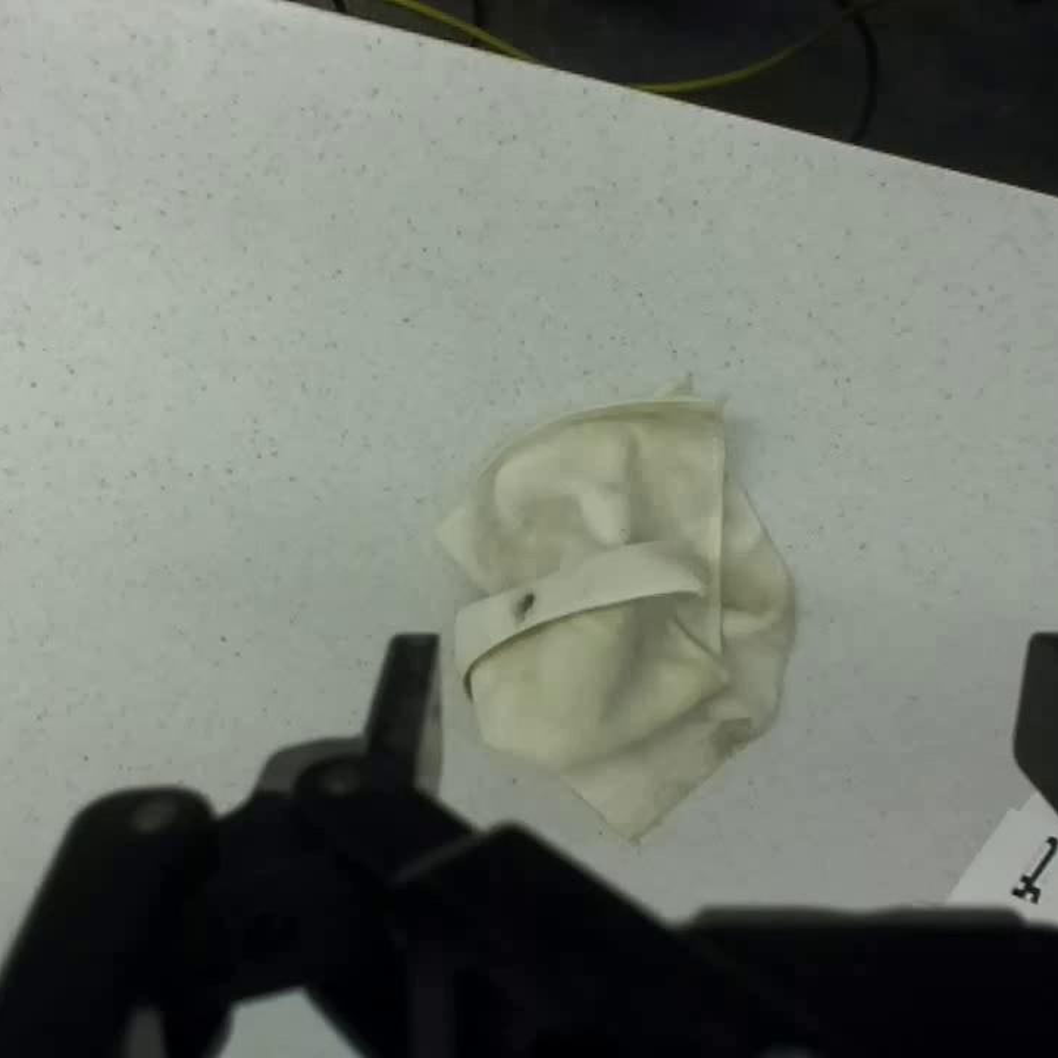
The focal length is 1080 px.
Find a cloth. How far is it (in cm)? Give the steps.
Pixel: (626, 634)
Opposite edges: (466, 681), (777, 555)
Span in the image = sqrt((777 - 466)**2 + (681 - 555)**2) = 336 px
True span ~ 15.7 cm
Depth = focal length * true span / span in the image = 1080 * 15.7 / 336 = 50.5 cm
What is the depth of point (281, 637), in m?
0.506
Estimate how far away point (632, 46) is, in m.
1.325
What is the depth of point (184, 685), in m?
0.510
